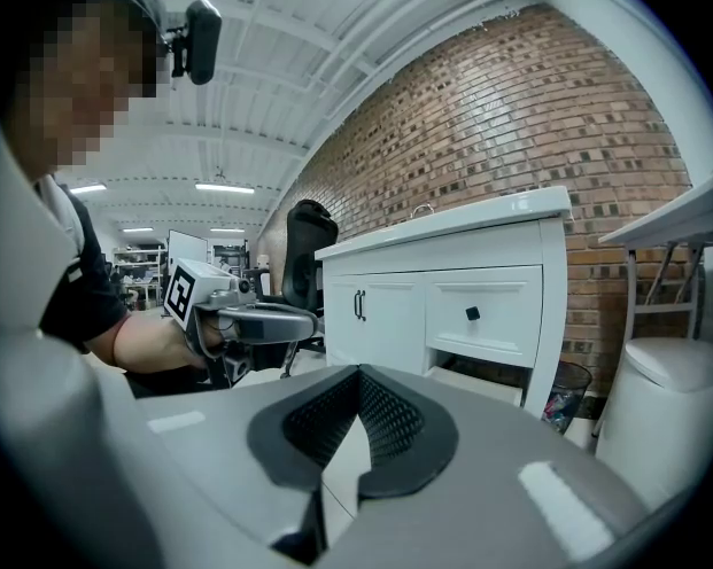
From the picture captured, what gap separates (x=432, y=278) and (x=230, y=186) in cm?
410.5

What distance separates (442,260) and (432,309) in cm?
13.7

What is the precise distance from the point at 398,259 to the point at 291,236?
0.747m

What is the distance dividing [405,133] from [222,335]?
55.20 inches

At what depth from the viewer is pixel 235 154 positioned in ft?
7.357

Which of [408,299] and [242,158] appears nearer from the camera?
[408,299]

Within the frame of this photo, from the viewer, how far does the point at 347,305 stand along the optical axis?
806mm

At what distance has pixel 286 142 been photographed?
7.283 ft

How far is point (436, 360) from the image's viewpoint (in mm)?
500

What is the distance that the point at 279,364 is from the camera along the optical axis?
22.0 cm

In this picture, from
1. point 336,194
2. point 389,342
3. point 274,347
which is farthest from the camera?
point 336,194

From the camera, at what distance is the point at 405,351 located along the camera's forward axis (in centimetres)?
54.6

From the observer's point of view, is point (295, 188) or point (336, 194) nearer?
point (336, 194)

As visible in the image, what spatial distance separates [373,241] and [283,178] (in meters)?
3.711

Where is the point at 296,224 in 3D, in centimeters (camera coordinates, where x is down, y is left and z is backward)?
(-37.4, 37.2, -101.0)

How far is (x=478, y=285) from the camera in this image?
354 mm

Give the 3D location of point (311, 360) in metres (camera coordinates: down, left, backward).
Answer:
(0.603, 0.353, -1.280)

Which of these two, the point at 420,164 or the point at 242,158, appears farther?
the point at 242,158

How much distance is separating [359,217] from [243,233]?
460.5 cm

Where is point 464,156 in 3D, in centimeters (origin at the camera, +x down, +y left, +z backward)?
(-65.2, -55.0, -67.0)

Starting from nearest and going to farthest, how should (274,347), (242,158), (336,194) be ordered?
1. (274,347)
2. (336,194)
3. (242,158)

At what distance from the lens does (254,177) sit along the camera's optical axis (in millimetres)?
2995

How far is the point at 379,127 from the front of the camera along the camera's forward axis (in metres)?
1.094
